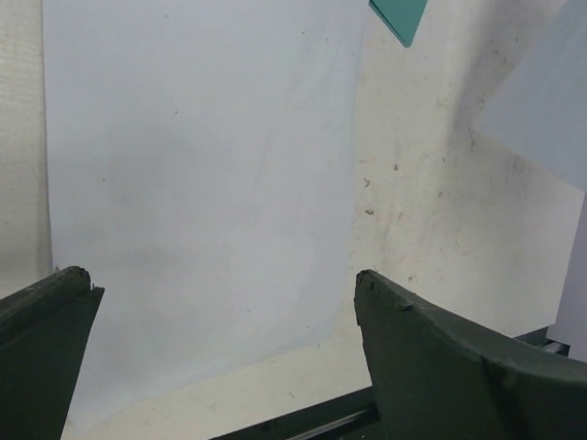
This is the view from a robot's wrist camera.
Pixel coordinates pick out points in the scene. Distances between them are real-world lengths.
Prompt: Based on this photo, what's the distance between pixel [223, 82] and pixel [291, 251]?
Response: about 0.121 m

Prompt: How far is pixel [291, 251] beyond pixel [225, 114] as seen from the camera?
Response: about 0.056 m

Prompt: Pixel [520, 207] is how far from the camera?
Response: about 0.557 m

